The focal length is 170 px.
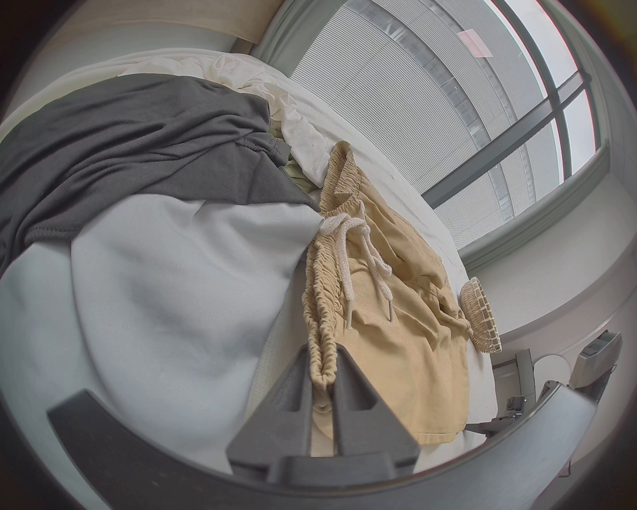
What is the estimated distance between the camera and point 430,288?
0.25 m

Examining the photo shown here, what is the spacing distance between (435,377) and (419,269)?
14.8cm

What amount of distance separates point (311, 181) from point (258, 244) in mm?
139

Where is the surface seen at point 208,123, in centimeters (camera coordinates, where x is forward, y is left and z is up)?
(8.9, 7.6, 9.2)

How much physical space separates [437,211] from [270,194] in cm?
154.4

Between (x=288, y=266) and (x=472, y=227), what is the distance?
1.87m

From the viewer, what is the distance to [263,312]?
0.10 m

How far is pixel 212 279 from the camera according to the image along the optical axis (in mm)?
83

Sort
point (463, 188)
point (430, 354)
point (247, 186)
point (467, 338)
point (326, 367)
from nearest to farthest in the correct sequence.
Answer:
point (326, 367)
point (247, 186)
point (430, 354)
point (467, 338)
point (463, 188)

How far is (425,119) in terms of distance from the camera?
820 millimetres

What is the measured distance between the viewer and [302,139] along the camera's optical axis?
0.19 metres

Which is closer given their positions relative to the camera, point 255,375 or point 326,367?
point 326,367

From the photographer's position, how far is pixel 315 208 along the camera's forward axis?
14.4cm

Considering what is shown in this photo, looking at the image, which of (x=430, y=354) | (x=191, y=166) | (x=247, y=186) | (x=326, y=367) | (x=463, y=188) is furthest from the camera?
(x=463, y=188)

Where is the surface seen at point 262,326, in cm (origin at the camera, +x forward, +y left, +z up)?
(10.0, 3.4, -4.5)

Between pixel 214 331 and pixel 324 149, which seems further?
pixel 324 149

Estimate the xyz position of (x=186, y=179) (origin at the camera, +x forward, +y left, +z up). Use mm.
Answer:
(82, 77, 45)

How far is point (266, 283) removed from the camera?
0.378 ft

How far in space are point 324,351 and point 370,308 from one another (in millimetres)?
70

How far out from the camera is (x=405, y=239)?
20.4cm

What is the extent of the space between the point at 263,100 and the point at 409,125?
121.6cm

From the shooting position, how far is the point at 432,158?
1.02 metres

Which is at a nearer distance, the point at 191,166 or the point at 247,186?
the point at 191,166
